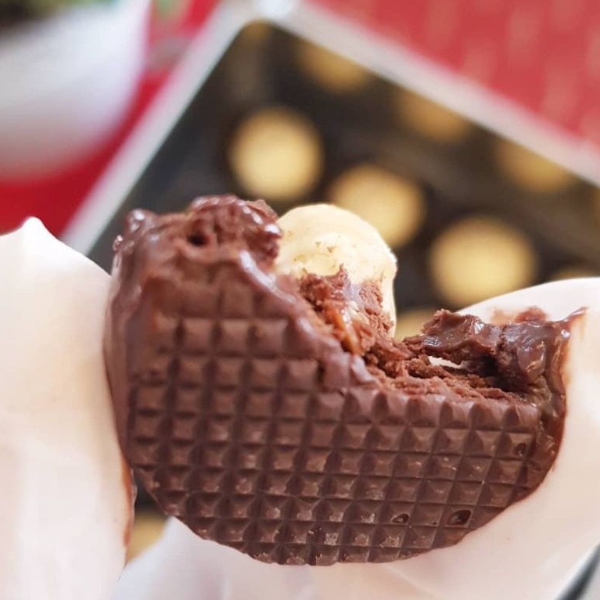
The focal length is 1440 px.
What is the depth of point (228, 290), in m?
0.094
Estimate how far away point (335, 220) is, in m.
0.108
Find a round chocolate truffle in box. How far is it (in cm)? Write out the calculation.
Pixel: (314, 396)
Edges: (108, 321), (544, 477)
Apparent span = √((544 - 108)² + (477 - 321)²) = 463 px
Physical span ≈ 3.2 cm
Depth = focal length × physical span / apparent span = 1440 × 3.2 / 463 = 10.0 cm
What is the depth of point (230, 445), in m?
0.099
